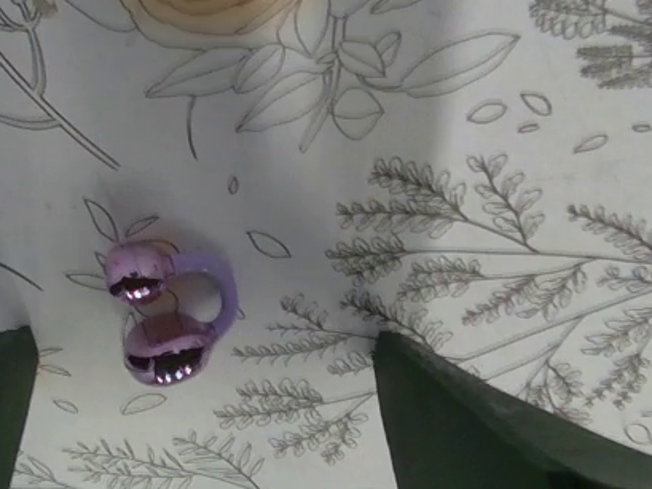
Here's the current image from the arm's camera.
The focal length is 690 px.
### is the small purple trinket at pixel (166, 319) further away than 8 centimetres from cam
Yes.

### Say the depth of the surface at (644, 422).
17.8 centimetres.

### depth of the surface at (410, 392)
12.4 centimetres.

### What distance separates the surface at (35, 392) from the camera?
14.9 centimetres.

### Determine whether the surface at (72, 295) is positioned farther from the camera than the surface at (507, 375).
No.

